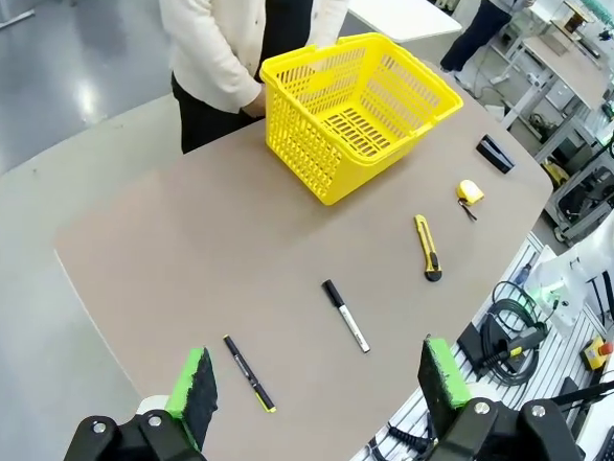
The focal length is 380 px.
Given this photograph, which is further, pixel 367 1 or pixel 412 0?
pixel 412 0

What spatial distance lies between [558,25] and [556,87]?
1.436 m

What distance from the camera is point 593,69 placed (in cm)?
204.3

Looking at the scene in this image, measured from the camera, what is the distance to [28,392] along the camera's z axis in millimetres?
1060

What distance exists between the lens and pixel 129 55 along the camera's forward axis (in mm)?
2056

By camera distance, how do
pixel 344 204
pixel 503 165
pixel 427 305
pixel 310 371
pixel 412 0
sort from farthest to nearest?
pixel 412 0
pixel 503 165
pixel 344 204
pixel 427 305
pixel 310 371

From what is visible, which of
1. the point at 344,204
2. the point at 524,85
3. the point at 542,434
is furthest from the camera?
the point at 524,85

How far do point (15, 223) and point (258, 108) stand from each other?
4.447ft

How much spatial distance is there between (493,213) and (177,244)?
0.716 metres

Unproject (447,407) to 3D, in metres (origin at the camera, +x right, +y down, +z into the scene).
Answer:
(0.042, 0.053, 0.100)

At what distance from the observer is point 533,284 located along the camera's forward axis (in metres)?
0.952

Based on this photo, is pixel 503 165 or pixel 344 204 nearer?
pixel 344 204

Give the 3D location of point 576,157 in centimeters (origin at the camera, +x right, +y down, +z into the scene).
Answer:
(205.6, -56.3, 233.0)

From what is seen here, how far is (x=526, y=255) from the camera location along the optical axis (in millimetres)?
1025

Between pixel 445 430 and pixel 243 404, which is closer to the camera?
pixel 445 430

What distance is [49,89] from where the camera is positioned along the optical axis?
1773 millimetres

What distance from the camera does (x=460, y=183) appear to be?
83.2 cm

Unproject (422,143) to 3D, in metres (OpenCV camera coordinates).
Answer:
(0.285, -0.215, 0.892)

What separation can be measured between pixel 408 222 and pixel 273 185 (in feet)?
0.926

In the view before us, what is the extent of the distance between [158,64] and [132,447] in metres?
2.436

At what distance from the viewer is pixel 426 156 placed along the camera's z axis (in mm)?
873

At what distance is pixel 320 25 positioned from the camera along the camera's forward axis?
31.32 inches

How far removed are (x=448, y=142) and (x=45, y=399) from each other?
160.8 cm
